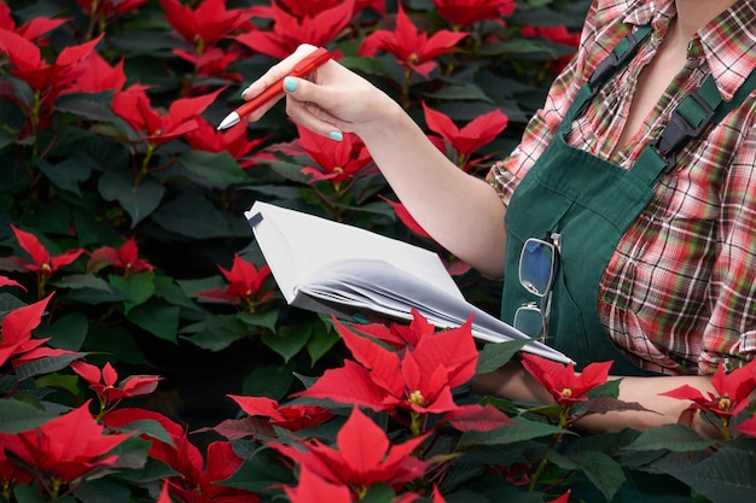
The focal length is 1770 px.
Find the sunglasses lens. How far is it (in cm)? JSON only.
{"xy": [536, 265], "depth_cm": 186.8}
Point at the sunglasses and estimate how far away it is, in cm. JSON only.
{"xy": [538, 284], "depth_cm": 186.2}
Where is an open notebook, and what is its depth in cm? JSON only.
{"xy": [368, 274], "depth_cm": 168.7}
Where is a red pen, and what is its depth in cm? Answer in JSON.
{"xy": [277, 87], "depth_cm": 179.6}
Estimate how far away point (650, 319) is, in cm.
176.7
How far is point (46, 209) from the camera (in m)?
2.189
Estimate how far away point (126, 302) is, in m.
2.095
